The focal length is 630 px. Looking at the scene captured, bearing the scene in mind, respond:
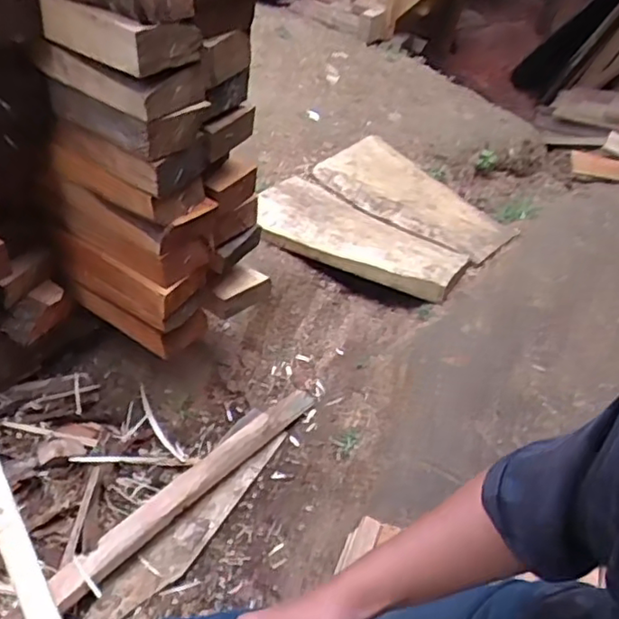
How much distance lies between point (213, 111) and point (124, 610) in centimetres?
86.7

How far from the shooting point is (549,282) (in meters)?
1.712

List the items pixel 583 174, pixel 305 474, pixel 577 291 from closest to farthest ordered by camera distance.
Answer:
pixel 305 474 < pixel 577 291 < pixel 583 174

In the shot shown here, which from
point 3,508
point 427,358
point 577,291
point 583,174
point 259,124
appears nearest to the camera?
point 3,508

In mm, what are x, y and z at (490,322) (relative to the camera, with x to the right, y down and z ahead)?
(454, 33, 1574)

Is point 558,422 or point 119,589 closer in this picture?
point 119,589

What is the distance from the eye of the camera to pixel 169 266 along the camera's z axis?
106.2 centimetres

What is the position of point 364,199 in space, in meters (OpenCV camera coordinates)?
(0.167, -0.335, 1.915)

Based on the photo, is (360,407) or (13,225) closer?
(13,225)

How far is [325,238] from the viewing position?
1722 mm

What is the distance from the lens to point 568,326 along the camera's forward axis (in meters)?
1.622

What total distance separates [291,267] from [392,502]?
0.734 metres

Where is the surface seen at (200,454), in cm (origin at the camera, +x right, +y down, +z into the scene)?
(-23.3, 31.1, 134.4)

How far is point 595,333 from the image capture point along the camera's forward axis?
5.347ft

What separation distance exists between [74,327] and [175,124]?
23.01 inches

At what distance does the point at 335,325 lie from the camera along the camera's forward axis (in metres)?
1.664

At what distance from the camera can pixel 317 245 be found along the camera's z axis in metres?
1.711

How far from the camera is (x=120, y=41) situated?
804 mm

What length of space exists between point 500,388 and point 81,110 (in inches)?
40.84

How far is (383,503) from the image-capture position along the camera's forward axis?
46.48 inches

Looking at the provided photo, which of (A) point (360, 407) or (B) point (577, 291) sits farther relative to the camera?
(B) point (577, 291)

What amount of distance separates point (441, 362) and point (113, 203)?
82.5 cm

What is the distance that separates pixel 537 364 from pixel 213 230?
865mm
